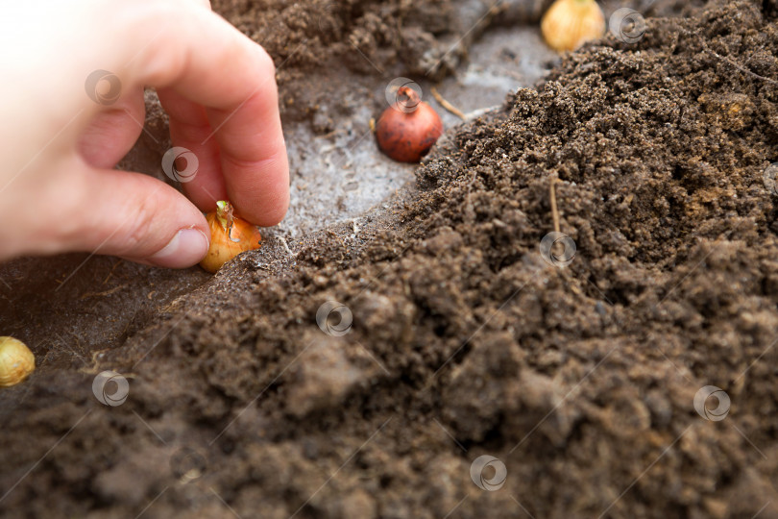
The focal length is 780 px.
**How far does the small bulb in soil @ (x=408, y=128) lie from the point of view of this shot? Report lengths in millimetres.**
257 millimetres

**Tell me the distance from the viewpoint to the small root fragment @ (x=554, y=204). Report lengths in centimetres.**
18 centimetres

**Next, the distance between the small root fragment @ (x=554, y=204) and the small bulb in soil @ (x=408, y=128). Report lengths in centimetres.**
9 centimetres

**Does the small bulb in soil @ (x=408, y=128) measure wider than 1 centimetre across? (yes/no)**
yes

